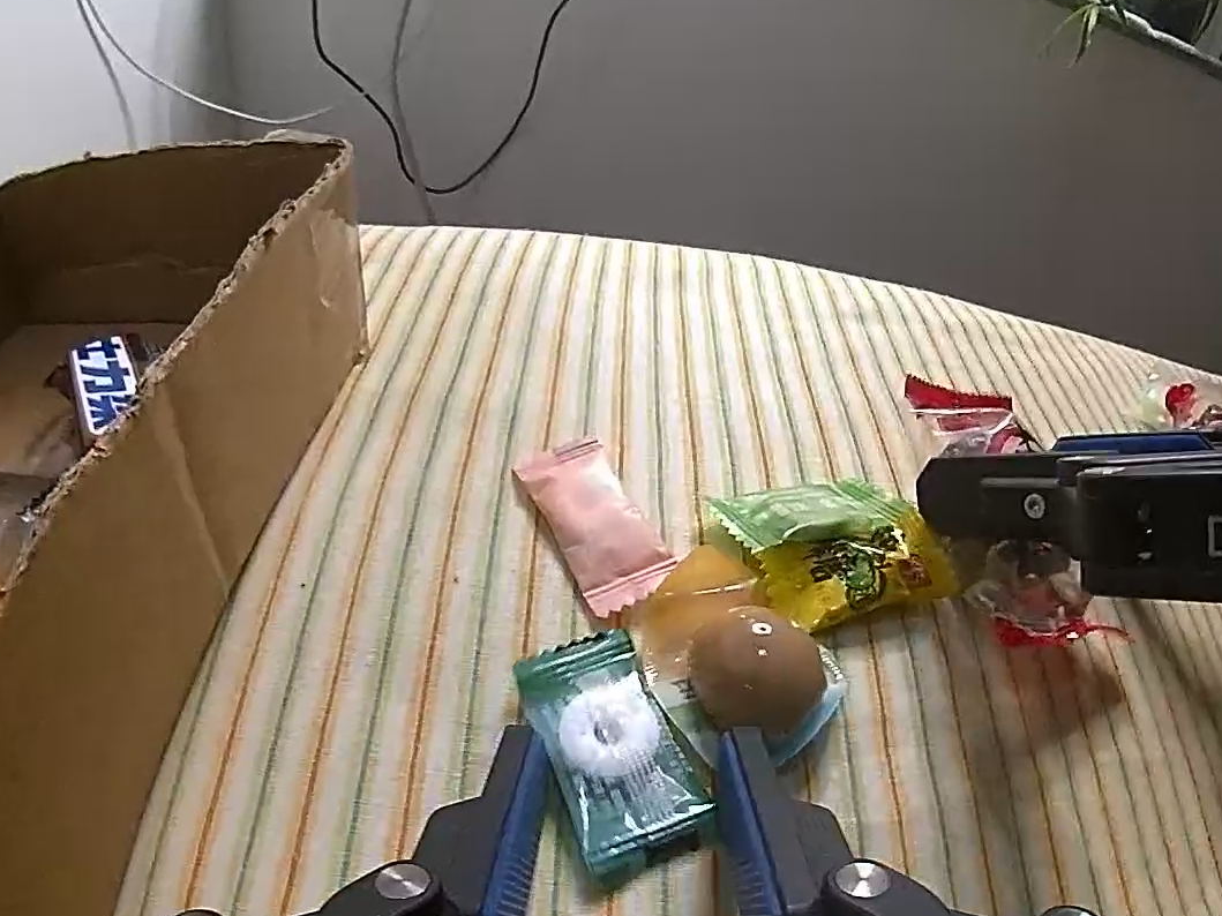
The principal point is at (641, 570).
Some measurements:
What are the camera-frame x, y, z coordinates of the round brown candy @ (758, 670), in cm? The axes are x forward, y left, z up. (13.0, -2.3, -2.0)
